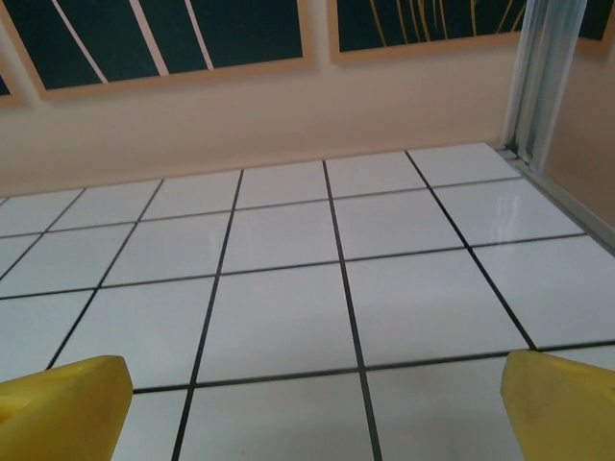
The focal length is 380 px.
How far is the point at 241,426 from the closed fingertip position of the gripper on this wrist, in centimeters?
12.9

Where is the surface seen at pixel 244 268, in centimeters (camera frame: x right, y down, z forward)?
(-5.0, 2.7, 30.6)

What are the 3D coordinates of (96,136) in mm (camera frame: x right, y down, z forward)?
(-268, -124, 480)

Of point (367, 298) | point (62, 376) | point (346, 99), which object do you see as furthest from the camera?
point (346, 99)

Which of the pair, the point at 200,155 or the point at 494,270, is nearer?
the point at 494,270

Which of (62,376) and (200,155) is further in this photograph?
(200,155)

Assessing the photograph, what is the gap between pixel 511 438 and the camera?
0.178 metres

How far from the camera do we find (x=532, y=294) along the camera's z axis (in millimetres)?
250

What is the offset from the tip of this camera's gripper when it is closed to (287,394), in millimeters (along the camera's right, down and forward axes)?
(-13, 54, 117)

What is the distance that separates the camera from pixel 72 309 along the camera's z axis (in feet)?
0.943

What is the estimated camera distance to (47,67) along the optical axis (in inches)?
17.07

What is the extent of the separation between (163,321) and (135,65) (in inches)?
12.69

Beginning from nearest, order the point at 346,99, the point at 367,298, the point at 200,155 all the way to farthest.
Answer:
the point at 367,298, the point at 346,99, the point at 200,155

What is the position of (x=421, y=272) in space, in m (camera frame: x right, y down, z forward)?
(0.084, 0.028, 0.279)

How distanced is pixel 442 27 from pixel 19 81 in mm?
493

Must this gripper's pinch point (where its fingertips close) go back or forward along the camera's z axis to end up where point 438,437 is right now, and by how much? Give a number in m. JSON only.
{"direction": "forward", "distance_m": 0.089}

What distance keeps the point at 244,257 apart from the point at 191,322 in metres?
0.074

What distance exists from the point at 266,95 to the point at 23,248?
30.7cm

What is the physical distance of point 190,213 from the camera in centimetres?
39.0

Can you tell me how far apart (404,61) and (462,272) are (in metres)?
0.286

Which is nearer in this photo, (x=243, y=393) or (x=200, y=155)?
(x=243, y=393)

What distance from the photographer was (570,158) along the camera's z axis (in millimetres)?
417

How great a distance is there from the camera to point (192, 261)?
0.322 m

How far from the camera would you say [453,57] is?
0.442 metres

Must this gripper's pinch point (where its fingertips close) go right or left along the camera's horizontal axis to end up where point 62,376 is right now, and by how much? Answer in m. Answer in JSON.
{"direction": "left", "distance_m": 0.054}

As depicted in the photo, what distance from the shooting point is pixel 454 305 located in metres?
0.249

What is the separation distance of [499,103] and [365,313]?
1.220ft
